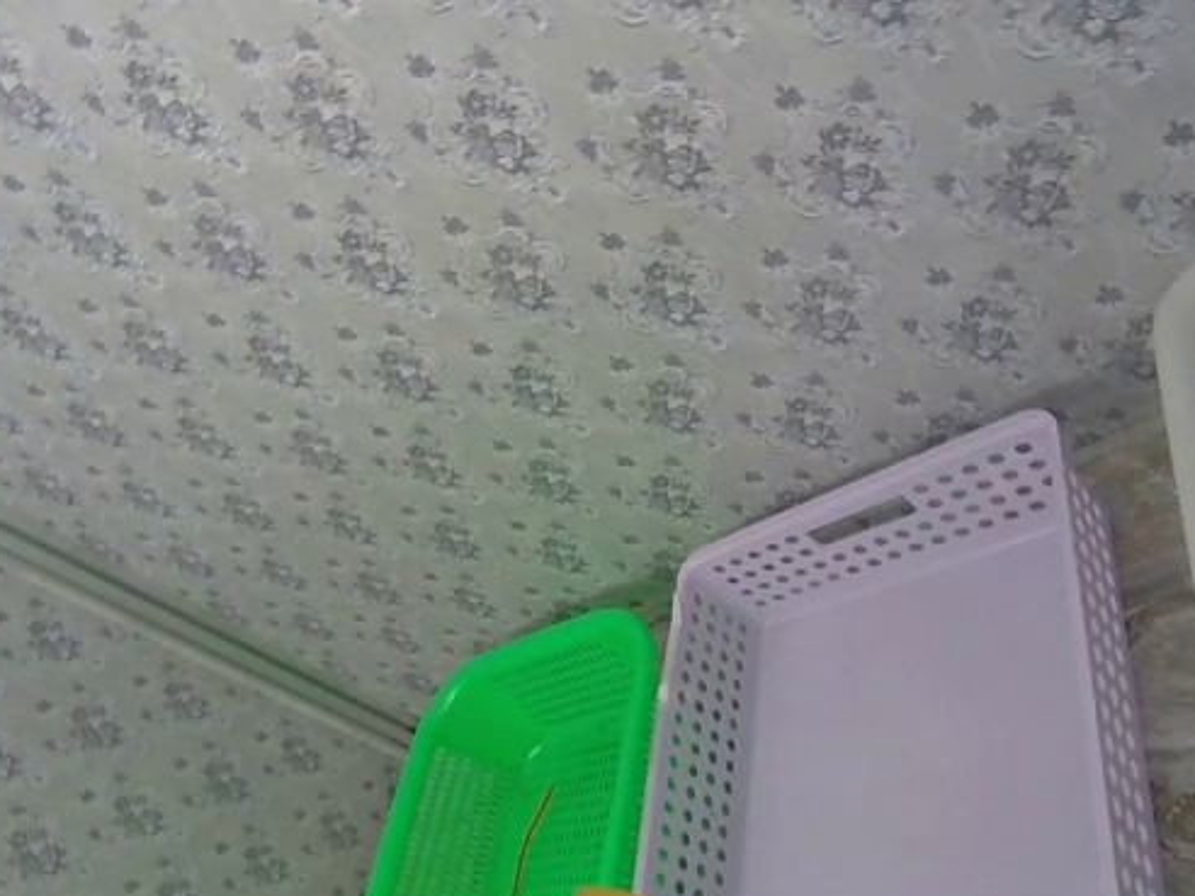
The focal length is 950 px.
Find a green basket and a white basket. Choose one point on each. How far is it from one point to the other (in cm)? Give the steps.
Green basket: pixel (516, 807), depth: about 78.8 cm
White basket: pixel (899, 795), depth: about 52.8 cm
Difference across the image: about 23.5 cm
Depth difference = 78.8 - 52.8 = 26.0 cm
Straight-line distance = sqrt(difference across the image^2 + depth difference^2) = sqrt(23.5^2 + 26.0^2) = 35.0 cm
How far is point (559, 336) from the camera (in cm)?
57.1
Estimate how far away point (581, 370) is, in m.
0.592
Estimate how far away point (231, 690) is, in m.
0.942
